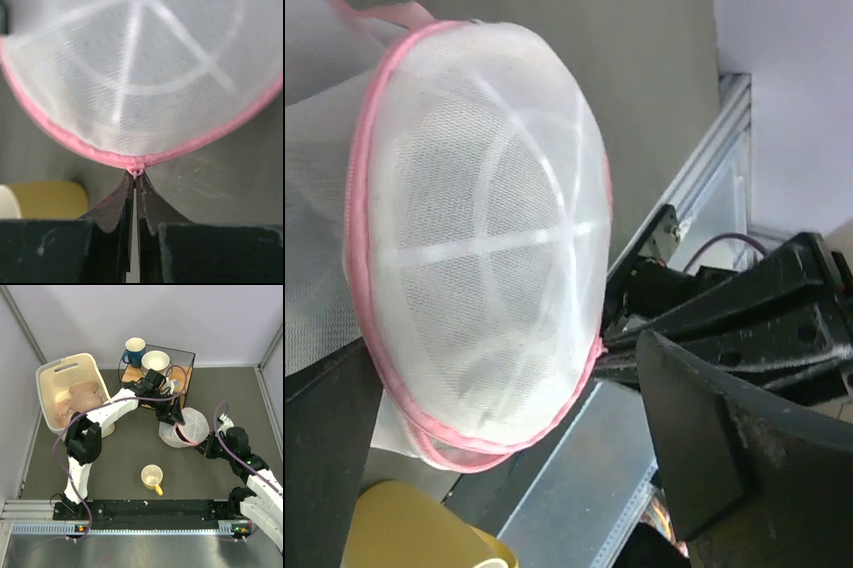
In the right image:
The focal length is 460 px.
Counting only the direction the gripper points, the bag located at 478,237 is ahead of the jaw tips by thirteen millimetres.
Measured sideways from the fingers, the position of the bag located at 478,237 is nine millimetres to the left.
